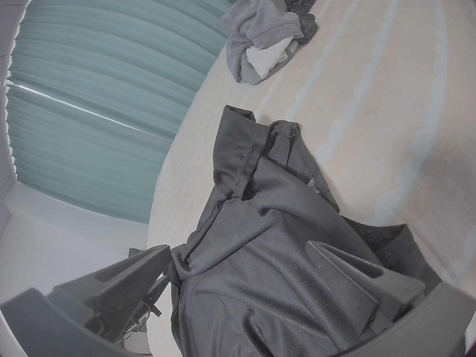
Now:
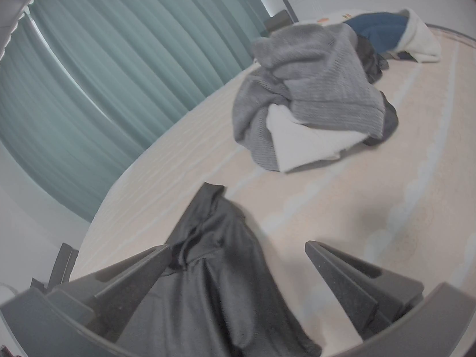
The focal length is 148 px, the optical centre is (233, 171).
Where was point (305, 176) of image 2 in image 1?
[275, 74]
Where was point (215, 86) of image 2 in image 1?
[210, 62]
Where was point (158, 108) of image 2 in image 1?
[171, 101]
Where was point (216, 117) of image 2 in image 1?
[222, 80]
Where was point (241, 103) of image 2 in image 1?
[230, 57]
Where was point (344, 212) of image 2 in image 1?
[294, 75]
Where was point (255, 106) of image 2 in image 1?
[238, 54]
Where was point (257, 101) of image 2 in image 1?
[238, 51]
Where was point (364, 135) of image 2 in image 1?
[290, 38]
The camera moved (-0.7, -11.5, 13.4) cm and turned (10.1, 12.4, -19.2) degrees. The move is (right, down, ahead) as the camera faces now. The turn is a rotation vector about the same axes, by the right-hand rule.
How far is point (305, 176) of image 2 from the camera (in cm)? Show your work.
Same point in image 1: (275, 74)
Lens distortion: too large to triangulate
Depth by eye ≈ 15.1 cm
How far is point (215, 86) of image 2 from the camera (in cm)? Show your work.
Same point in image 1: (210, 62)
Lens distortion: too large to triangulate
Depth by eye ≈ 118.9 cm
